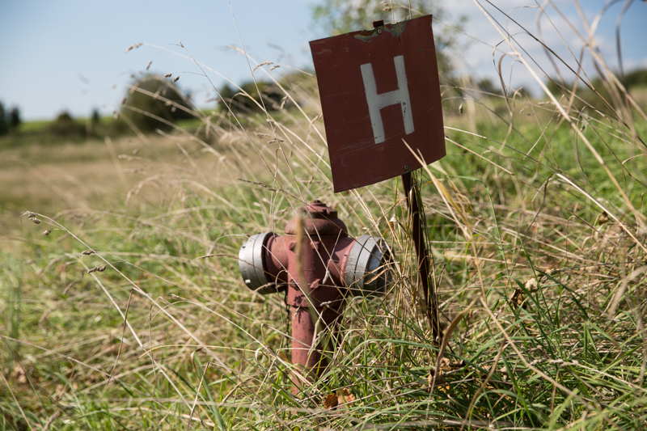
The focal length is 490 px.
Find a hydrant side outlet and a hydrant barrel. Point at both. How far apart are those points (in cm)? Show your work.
Hydrant side outlet: at (256, 264), depth ≈ 98.1 cm
Hydrant barrel: at (315, 276), depth ≈ 94.9 cm
Offset across the image ≈ 11.9 cm
Depth offset = 98.1 − 94.9 = 3.2 cm
Total distance = √(offset across the image² + depth offset²) = √(11.9² + 3.2²) = 12.3 cm
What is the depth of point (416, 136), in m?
0.84
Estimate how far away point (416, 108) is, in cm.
83.4
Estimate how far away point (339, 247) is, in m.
0.94
